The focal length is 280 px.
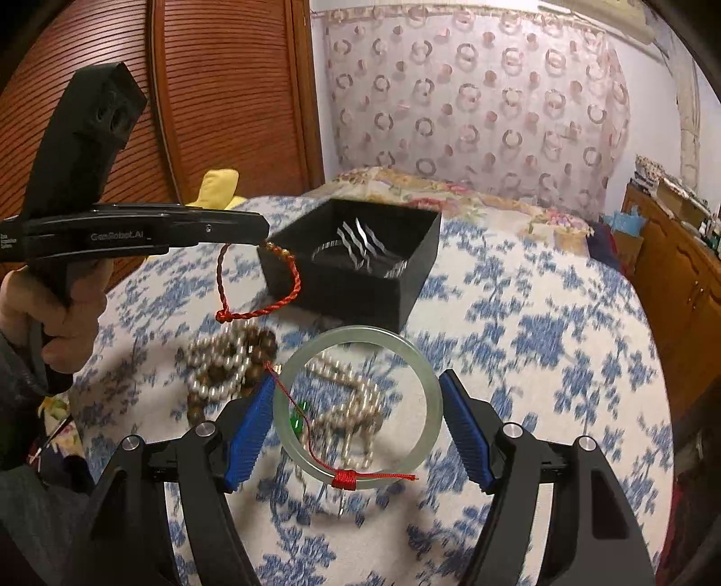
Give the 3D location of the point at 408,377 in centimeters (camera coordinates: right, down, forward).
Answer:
(3.4, 5.0, 18.5)

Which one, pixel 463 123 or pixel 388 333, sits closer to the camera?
pixel 388 333

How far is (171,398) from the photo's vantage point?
0.17 m

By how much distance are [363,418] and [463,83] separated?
213.5 cm

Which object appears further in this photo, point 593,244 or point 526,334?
point 593,244

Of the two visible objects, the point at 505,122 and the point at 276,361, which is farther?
the point at 505,122

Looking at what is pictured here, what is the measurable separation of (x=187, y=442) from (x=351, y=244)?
0.26 metres

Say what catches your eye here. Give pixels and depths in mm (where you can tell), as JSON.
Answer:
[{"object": "black box", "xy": [343, 289], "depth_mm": 202}, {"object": "pale green jade bangle", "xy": [432, 406]}]

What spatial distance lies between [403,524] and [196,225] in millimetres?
189

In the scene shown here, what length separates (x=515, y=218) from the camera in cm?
102.2

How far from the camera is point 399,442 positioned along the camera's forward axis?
150mm

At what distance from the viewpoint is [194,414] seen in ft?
0.51

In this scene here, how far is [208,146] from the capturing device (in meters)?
0.78

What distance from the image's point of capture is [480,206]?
3.651ft

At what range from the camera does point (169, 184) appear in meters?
0.72

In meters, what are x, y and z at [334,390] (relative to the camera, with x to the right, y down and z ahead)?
(-0.017, 0.058, 0.181)

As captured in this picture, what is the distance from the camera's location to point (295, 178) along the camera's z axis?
1277mm

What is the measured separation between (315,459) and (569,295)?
286mm
